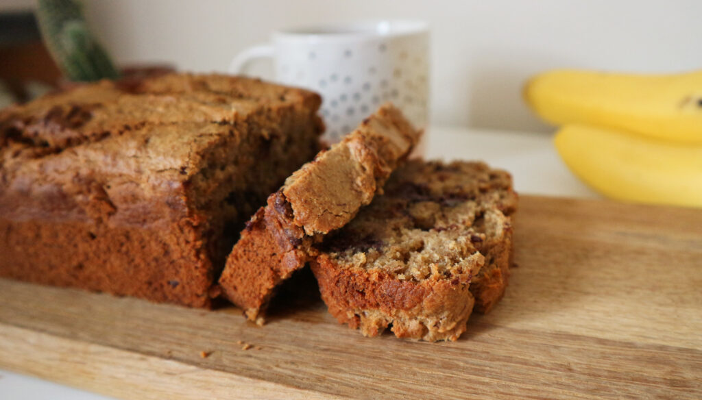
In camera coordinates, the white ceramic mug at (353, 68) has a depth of 43.0cm.
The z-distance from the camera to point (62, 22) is 52.8cm.
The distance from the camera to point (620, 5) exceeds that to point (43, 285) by 11.6cm.
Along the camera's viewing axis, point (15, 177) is 34.8cm out.
